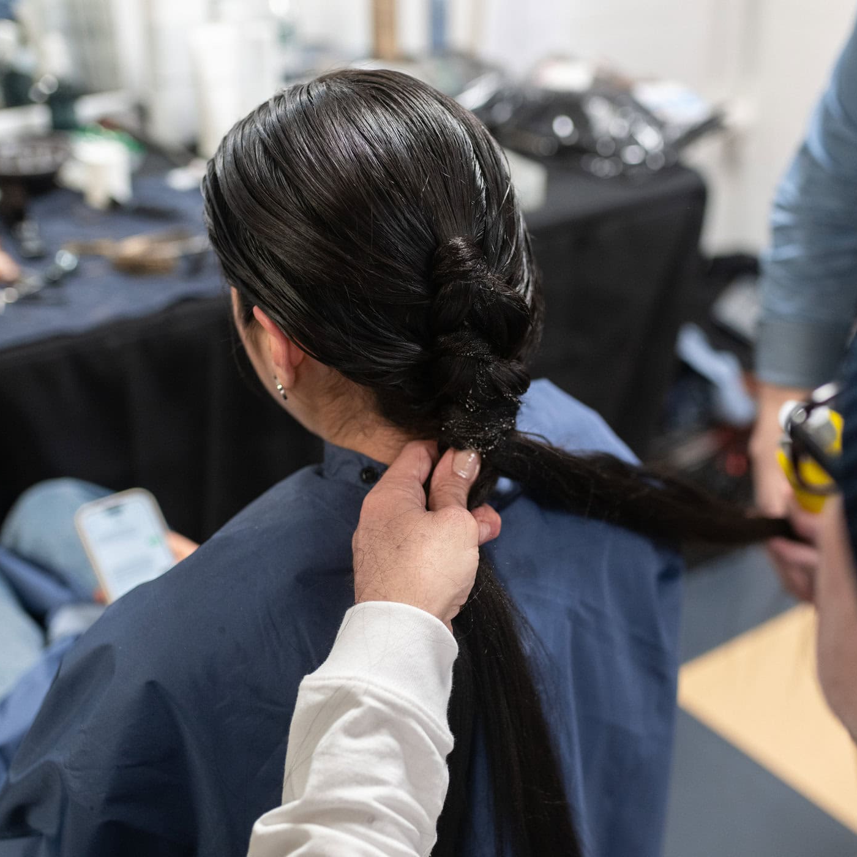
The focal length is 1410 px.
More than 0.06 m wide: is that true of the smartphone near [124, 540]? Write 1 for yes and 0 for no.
1
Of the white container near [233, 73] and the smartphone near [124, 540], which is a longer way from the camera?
The white container lies farther out.
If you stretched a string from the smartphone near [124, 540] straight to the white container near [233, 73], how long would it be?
They're about 1.0 m apart.
